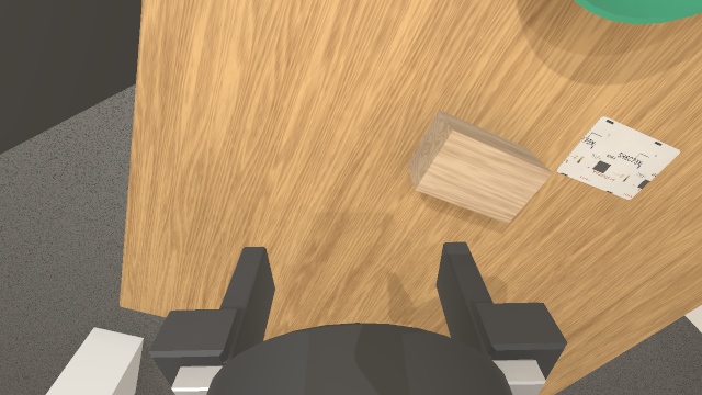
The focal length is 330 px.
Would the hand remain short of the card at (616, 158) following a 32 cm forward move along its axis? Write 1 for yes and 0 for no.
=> 0
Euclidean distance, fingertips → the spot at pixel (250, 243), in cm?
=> The distance separating the spot at pixel (250, 243) from the fingertips is 23.1 cm.
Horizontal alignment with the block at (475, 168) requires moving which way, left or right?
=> In this image, the block at (475, 168) sits on the gripper's right.
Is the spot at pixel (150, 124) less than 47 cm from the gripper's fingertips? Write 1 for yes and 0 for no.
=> 1
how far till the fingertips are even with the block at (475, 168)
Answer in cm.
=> To be level with the block at (475, 168), the gripper must still advance 11.9 cm.
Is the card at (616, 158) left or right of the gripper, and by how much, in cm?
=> The arm's lateral step to align the jaws with the card at (616, 158) is 22.5 cm right.
